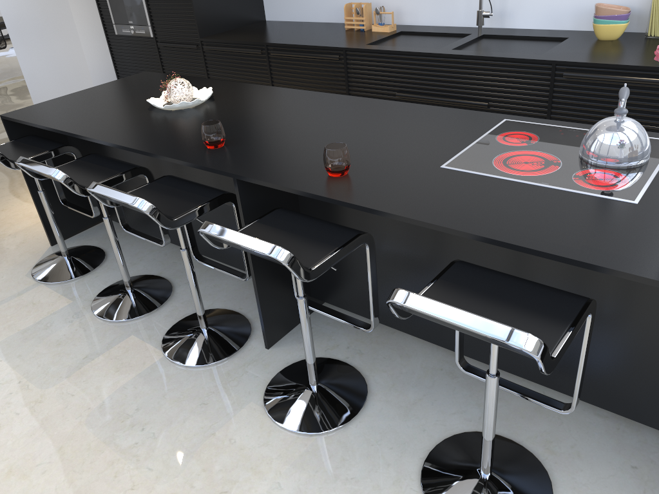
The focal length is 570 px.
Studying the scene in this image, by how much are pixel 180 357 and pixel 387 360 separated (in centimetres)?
92

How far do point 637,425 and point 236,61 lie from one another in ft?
12.7

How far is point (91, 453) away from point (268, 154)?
132cm

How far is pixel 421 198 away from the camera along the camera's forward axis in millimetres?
1824

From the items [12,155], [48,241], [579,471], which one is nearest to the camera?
[579,471]

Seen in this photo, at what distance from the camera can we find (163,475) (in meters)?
2.03

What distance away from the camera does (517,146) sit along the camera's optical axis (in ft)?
6.96

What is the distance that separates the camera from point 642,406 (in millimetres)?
1893

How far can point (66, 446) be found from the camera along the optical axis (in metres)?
2.19

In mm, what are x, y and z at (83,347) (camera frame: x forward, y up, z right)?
(2709, -477, -1167)

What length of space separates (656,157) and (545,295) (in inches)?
31.3

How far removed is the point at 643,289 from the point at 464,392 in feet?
2.64

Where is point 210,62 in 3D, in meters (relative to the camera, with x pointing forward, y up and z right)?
(4.87, 1.57, -1.02)

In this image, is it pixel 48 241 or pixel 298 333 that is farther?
pixel 48 241

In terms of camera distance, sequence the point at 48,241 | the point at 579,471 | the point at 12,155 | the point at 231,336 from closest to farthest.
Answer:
1. the point at 579,471
2. the point at 231,336
3. the point at 12,155
4. the point at 48,241

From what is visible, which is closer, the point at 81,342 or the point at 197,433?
the point at 197,433

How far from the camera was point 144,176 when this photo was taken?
2737mm

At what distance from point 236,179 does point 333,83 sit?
226 centimetres

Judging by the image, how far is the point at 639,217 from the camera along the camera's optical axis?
1.60m

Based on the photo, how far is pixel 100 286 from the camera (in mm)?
3171

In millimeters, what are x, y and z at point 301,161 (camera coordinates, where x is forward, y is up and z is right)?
(2194, 329, -106)

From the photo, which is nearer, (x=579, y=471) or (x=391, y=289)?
(x=579, y=471)

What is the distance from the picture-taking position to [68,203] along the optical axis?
345 cm
